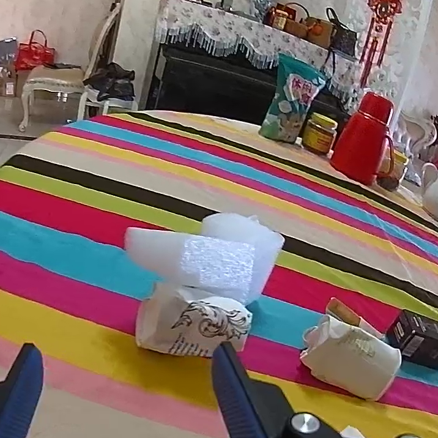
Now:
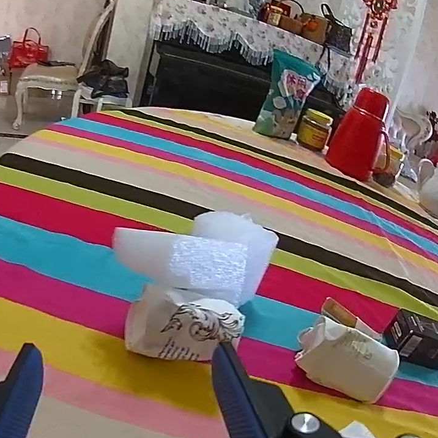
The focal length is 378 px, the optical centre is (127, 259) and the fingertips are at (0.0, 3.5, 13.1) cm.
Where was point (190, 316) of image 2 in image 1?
[200, 313]
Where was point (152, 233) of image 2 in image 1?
[164, 234]
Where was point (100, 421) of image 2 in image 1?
[112, 414]
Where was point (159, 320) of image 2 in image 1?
[170, 317]
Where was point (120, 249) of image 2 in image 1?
[132, 248]
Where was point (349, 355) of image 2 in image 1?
[353, 353]
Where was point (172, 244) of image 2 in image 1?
[183, 244]
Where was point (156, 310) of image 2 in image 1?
[167, 307]
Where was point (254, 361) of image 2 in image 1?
[259, 359]
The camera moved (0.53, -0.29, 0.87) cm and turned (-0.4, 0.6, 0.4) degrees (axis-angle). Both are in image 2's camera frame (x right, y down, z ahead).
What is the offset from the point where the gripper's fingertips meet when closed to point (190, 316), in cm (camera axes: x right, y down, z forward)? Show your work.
Match in image 1: (200, 313)
Lens distortion: small
Corrected for the turn = (200, 313) rotated by (0.4, -0.6, -0.4) degrees = (196, 310)
Shift in x = 196 − 190 = 6 px, too small to triangulate
Depth ≈ 23.8 cm
Right of the camera = (x − centre x) × depth / focal length = (190 − 127) × 23.8 / 378 = 4.0 cm
Down from the camera = (y − centre y) × depth / focal length = (316 − 259) × 23.8 / 378 = 3.6 cm
Offset = (right, down, depth) − fingertips = (4.0, 3.6, 23.8) − (0.0, 3.5, 13.1) = (4.0, 0.1, 10.7) cm
Between the fingers? no
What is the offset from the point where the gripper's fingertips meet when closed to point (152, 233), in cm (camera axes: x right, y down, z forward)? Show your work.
Match in image 1: (164, 234)
Lens distortion: small
Corrected for the turn = (164, 234) rotated by (0.4, -0.6, -0.4) degrees = (160, 231)
Shift in x = 160 − 152 = 8 px, too small to triangulate
Depth ≈ 25.5 cm
Right of the camera = (x − centre x) × depth / focal length = (152 − 127) × 25.5 / 378 = 1.7 cm
Down from the camera = (y − centre y) × depth / focal length = (233 − 259) × 25.5 / 378 = -1.8 cm
Offset = (right, down, depth) − fingertips = (1.7, -1.8, 25.5) − (0.0, 3.5, 13.1) = (1.7, -5.3, 12.4) cm
Between the fingers? no
